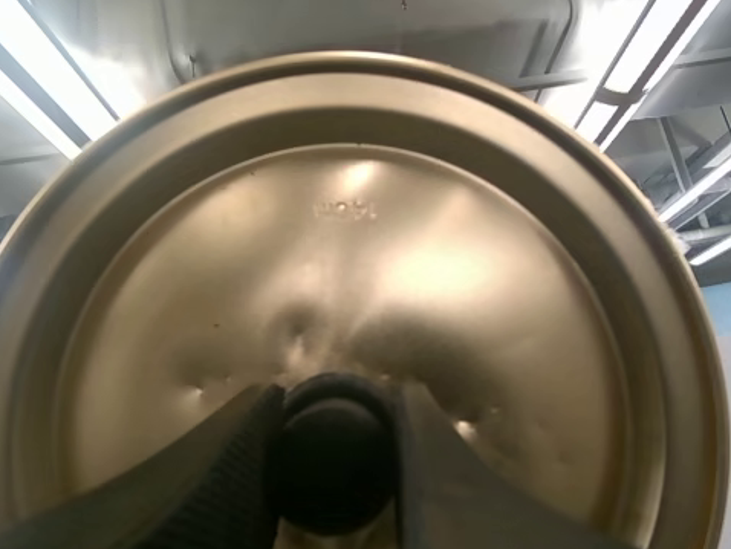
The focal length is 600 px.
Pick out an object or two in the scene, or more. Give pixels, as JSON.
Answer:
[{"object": "lid", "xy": [361, 233]}]

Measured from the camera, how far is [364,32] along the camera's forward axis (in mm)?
1869

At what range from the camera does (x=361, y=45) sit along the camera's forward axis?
1904 mm

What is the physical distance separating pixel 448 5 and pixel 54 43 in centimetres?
115.5

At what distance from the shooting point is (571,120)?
2429 mm

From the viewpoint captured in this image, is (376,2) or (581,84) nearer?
(376,2)

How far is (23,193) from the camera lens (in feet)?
8.475

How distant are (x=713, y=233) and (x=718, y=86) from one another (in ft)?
6.977

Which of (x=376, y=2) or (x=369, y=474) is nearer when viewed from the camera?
(x=369, y=474)

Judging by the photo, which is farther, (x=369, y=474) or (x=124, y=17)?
(x=124, y=17)

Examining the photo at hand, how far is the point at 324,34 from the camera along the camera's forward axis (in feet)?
6.126

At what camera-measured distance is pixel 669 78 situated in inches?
90.15

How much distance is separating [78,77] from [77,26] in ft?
0.664

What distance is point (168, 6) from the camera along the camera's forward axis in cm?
185.8

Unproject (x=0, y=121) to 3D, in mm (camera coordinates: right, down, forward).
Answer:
(-1259, -531, 2110)

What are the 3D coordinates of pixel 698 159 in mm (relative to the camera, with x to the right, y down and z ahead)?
(2121, -732, 3632)

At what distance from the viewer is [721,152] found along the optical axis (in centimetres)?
345.6

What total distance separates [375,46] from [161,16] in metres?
0.675
